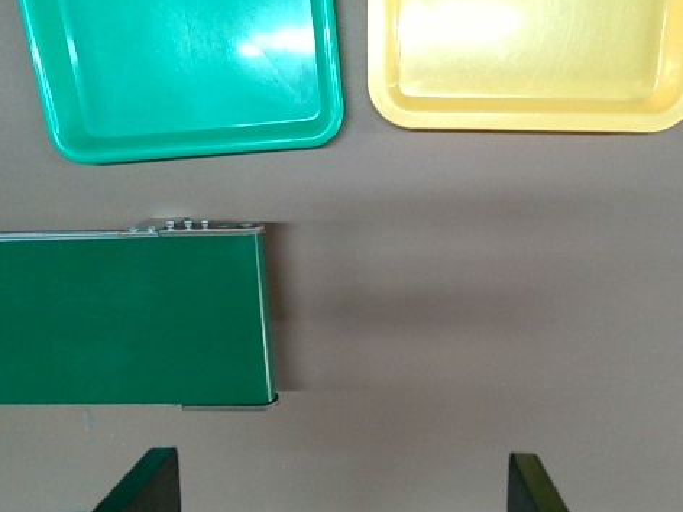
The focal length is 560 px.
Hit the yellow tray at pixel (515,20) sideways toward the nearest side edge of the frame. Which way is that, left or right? right
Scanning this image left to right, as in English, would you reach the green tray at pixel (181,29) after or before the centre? before
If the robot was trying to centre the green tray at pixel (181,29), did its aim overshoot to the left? no
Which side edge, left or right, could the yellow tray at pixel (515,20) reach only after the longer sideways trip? left
